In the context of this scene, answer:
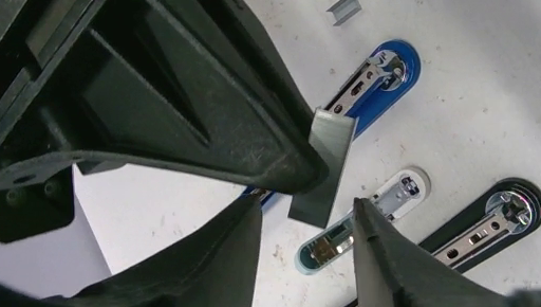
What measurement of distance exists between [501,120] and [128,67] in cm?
23.0

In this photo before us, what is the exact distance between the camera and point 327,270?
0.404 meters

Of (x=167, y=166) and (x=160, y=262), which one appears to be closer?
(x=160, y=262)

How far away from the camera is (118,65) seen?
5.90 inches

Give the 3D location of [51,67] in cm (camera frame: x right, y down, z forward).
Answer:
(-6.6, -2.6, 14.7)

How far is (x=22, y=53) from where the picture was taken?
0.157m

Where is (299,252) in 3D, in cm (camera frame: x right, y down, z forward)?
(2.2, 7.0, 32.6)

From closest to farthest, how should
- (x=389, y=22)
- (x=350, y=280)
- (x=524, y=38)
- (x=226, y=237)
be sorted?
(x=226, y=237) → (x=524, y=38) → (x=389, y=22) → (x=350, y=280)

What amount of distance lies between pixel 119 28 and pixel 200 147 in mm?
43

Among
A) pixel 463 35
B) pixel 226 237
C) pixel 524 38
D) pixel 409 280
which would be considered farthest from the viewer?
pixel 463 35

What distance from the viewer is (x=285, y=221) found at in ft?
1.405

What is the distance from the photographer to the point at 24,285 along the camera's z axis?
638 mm

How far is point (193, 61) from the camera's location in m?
0.138

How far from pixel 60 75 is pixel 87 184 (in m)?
0.588

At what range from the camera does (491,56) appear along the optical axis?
0.888ft

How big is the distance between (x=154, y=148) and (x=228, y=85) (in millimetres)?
36

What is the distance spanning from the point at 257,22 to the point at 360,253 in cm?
9.7

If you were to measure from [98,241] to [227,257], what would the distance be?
0.659 m

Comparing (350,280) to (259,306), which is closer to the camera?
(350,280)

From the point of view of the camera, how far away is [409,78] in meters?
0.306

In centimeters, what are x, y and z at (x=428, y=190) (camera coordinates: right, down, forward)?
(11.3, 2.6, 31.5)

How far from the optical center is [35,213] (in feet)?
0.730

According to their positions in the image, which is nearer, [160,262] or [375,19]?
[160,262]
